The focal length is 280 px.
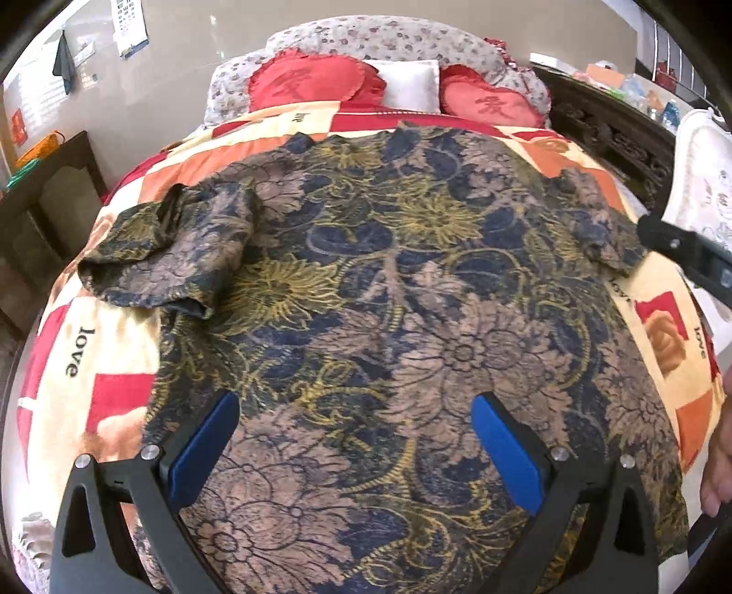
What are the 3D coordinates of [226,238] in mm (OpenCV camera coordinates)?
(-105, -59, 206)

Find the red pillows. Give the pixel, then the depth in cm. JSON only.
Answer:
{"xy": [316, 84], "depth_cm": 56.5}

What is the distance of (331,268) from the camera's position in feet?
0.73

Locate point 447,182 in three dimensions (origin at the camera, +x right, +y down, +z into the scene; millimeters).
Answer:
(103, -142, 273)

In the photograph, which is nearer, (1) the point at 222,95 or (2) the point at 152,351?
(2) the point at 152,351

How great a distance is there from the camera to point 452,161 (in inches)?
11.10

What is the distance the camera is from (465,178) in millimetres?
274

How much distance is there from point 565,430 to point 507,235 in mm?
187

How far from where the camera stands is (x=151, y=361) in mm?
176

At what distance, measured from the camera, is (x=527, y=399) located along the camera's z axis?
149 millimetres

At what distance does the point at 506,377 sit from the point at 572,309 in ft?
0.34

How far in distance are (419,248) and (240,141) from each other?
0.31 m

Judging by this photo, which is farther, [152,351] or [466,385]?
[152,351]

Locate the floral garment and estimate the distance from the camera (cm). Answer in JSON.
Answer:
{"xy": [403, 297], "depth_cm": 20.4}

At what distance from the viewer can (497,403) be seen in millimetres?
91

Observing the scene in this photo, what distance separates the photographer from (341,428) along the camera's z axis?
0.495 feet

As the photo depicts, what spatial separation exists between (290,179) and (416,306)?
0.21 metres

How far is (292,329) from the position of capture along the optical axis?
192 millimetres

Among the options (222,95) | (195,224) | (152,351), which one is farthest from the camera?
(222,95)
